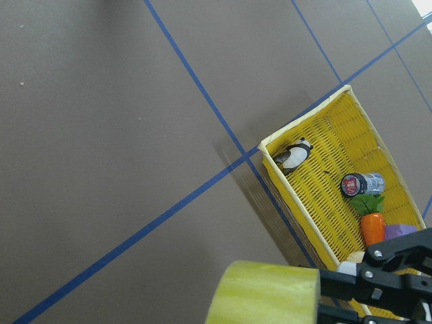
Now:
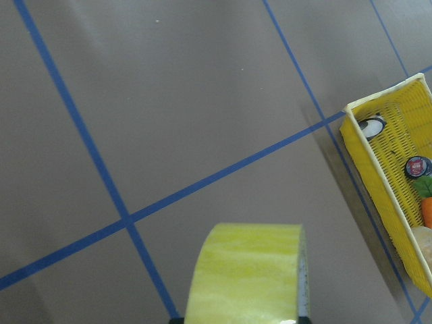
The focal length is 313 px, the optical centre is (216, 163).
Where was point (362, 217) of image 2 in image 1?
[294, 253]
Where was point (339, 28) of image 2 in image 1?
[258, 45]
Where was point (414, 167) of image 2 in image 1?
[348, 185]
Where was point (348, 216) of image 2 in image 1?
[278, 256]
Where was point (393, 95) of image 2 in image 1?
[319, 114]
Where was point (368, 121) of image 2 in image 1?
[292, 150]
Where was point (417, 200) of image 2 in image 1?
[356, 218]
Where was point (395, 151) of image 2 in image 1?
[329, 170]
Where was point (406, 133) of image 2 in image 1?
[339, 147]
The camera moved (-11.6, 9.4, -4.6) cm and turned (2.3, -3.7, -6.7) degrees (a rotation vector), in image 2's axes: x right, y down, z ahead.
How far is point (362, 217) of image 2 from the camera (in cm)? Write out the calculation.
Same point in image 1: (294, 253)
Lens distortion: small
With the camera's turn undone = (294, 253) rotated by (-2.3, 3.7, 6.7) degrees = (305, 278)
Parallax in y = 278 − 217 = 61 px
Pixels from centre = 278 − 163 = 115 px
Depth = (focal length × move down − pixels from centre × move ahead) ÷ parallax = (313 × 9.4 − 115 × (-4.6)) ÷ 61 = (2942.2 − (-529)) ÷ 61 = 3471.2 ÷ 61 = 56.9 cm
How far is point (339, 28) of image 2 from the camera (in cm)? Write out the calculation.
Same point in image 1: (258, 45)
Lens distortion: small
With the camera's turn undone = (258, 45) rotated by (-2.3, 3.7, 6.7) degrees = (291, 65)
Parallax in x = 291 − 339 = -48 px
Pixels from centre = 291 − 216 = 75 px
Depth = (focal length × move right − pixels from centre × move ahead) ÷ parallax = (313 × (-11.6) − 75 × (-4.6)) ÷ (-48) = (-3630.8 − (-345)) ÷ (-48) = -3285.8 ÷ (-48) = 68.5 cm
